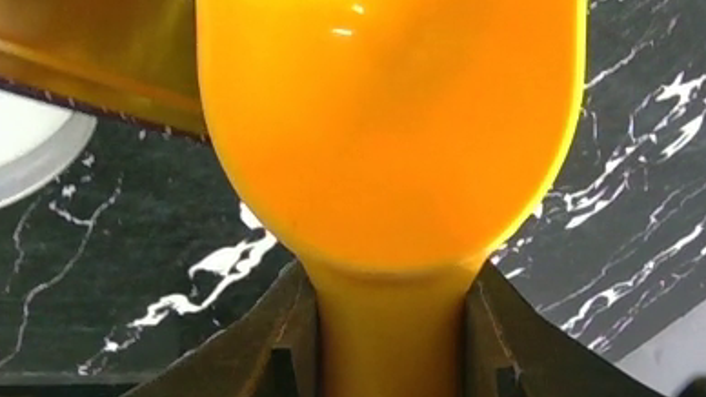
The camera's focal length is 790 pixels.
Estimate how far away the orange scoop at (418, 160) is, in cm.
12.4
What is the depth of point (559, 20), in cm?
12.5
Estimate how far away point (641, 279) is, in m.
0.458
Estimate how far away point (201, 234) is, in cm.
26.3
